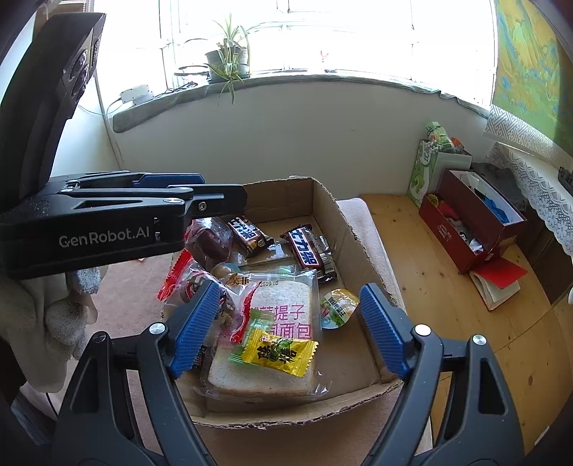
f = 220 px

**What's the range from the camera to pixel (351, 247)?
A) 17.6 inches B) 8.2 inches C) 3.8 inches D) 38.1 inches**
B

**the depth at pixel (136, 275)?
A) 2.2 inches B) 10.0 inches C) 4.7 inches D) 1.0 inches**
B

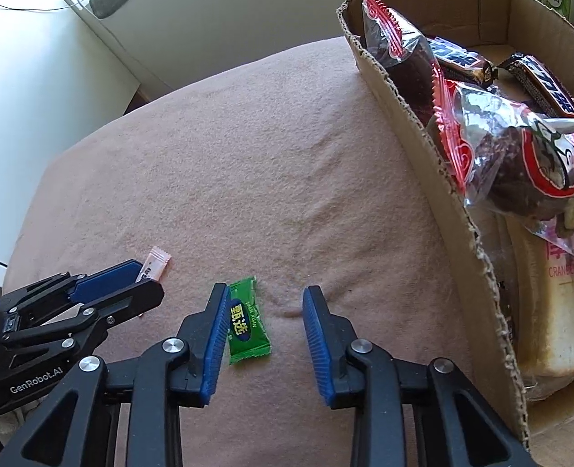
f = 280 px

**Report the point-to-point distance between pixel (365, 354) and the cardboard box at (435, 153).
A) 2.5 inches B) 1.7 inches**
A

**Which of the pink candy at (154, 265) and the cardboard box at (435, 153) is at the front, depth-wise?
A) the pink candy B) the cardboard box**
B

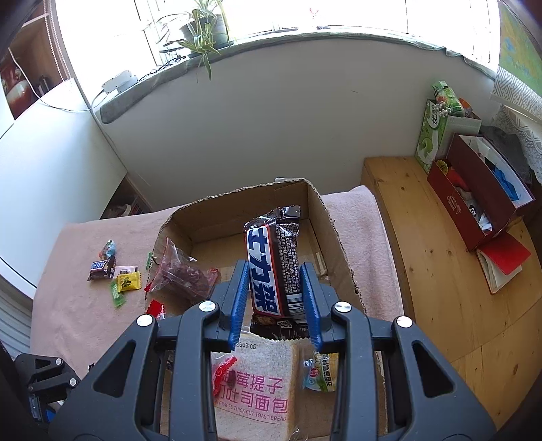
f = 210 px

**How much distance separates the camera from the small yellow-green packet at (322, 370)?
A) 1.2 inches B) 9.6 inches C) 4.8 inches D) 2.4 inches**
C

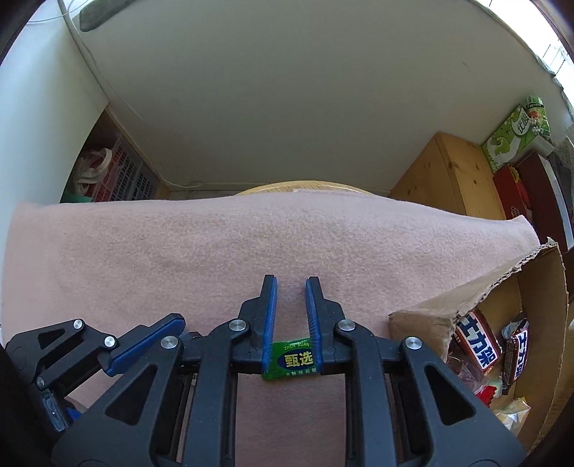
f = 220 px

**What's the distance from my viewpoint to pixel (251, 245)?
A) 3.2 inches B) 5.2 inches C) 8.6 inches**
B

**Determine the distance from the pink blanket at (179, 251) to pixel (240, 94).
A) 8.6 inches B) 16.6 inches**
B

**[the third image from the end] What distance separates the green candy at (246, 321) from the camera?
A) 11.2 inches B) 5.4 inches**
B

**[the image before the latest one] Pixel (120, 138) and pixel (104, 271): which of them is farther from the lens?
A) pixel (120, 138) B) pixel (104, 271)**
A

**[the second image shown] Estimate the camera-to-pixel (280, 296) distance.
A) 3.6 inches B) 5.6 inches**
B

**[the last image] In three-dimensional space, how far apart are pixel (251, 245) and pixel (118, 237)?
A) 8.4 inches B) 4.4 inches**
B

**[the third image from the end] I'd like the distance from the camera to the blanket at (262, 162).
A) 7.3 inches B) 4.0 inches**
A

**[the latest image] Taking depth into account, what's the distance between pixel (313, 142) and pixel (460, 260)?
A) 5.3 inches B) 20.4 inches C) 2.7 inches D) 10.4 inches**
B

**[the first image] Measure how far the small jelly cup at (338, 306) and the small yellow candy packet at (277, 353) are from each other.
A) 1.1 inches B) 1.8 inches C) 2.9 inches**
C

